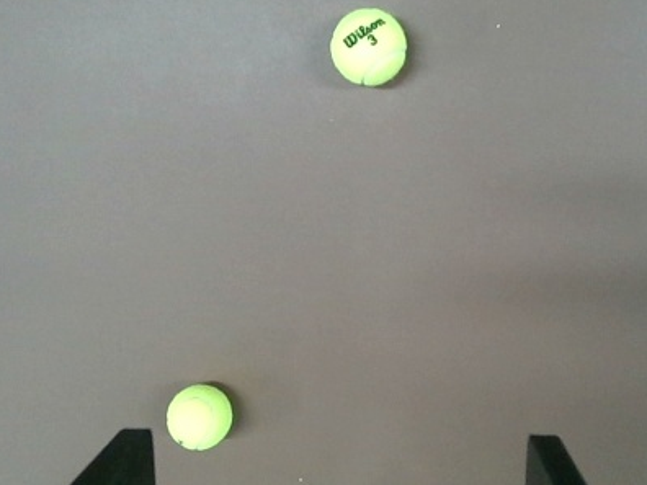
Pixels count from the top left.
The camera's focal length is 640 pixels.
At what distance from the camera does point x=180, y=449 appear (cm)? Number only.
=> 74.5
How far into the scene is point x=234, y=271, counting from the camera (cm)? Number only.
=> 68.6
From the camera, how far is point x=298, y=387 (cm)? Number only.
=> 70.4
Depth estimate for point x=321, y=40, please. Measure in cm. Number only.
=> 61.7
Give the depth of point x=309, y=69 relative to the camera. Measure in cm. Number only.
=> 62.5
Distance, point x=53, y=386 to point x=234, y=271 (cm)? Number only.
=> 26.1
